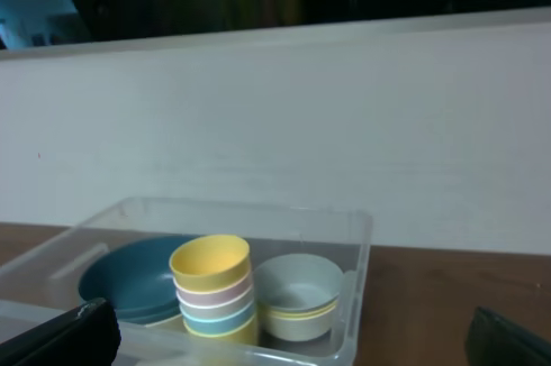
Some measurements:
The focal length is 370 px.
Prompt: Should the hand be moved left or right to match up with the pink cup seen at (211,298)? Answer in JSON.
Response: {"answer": "left"}

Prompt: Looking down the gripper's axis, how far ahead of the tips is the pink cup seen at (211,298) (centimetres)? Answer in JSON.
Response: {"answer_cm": 18.0}

